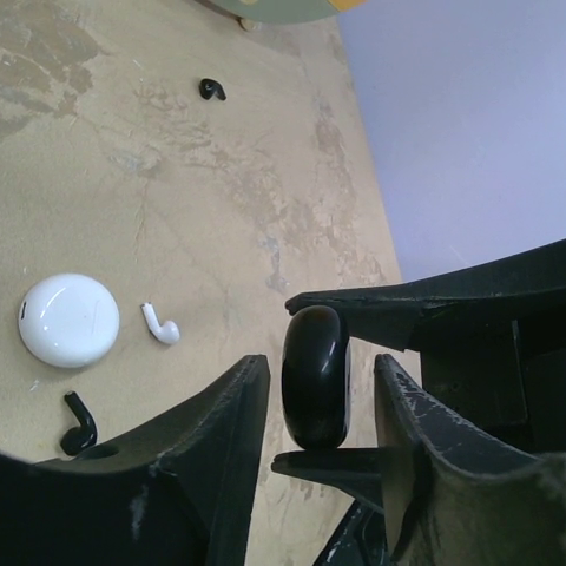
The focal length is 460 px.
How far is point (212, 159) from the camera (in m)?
0.386
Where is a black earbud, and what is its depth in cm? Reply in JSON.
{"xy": [83, 423], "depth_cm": 23.8}
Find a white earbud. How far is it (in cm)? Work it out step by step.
Pixel: (166, 333)
Endpoints: (140, 306), (176, 342)
Apparent size = sqrt((176 - 140)^2 + (342 - 306)^2) = 51 px
True size: about 3.3 cm
Depth = focal length * true size / apparent size = 460 * 3.3 / 51 = 29.8 cm
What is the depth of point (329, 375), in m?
0.138
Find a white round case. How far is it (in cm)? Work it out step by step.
Pixel: (70, 320)
Endpoints: (68, 274), (68, 368)
Apparent size = 368 - 274 = 94 px
True size: about 4.9 cm
Depth = focal length * true size / apparent size = 460 * 4.9 / 94 = 24.0 cm
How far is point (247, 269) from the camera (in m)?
0.400
